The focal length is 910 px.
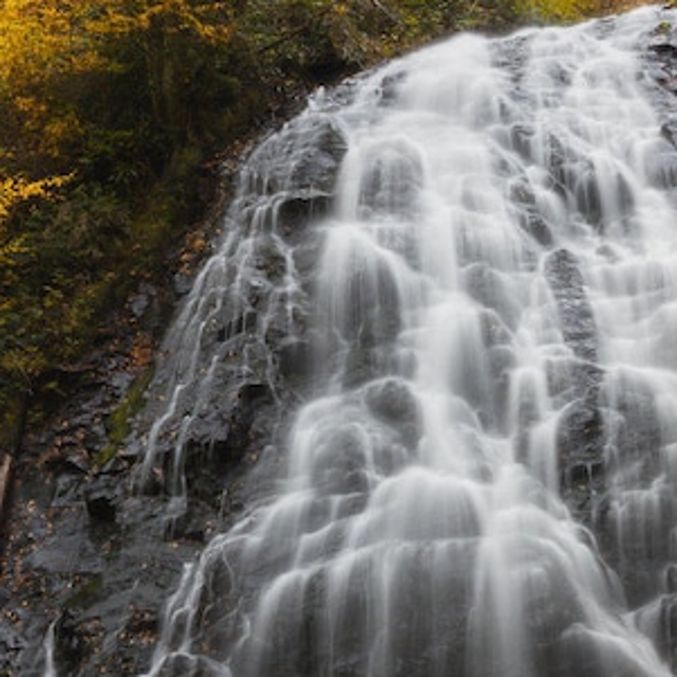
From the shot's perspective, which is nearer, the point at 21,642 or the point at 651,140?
the point at 21,642

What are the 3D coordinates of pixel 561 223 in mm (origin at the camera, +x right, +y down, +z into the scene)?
(2676, -1361, 10872)

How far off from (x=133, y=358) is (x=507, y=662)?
18.6ft

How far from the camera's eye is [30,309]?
1047cm

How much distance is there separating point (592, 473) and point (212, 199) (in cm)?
676

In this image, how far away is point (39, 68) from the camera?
1224 cm

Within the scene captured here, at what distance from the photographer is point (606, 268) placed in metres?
9.98

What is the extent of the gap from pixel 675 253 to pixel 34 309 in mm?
7063

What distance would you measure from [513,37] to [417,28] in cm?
224

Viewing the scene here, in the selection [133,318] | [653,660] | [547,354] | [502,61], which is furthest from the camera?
[502,61]

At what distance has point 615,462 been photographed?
297 inches

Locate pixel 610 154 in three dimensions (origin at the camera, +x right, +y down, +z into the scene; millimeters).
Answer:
(3519, -2361, 11733)

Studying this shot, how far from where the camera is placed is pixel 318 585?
23.4 ft

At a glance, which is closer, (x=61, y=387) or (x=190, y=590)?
(x=190, y=590)

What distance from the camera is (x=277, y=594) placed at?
716 centimetres

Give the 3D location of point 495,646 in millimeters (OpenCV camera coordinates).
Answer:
(1144, 2246, 6356)

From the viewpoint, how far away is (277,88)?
14.3m

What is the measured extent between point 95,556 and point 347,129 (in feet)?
23.9

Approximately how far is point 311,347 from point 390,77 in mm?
6583

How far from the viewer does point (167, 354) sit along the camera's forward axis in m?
10.1

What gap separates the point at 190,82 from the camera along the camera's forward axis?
526 inches

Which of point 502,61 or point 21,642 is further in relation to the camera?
point 502,61

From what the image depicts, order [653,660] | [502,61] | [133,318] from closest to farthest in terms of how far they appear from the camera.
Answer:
[653,660] < [133,318] < [502,61]
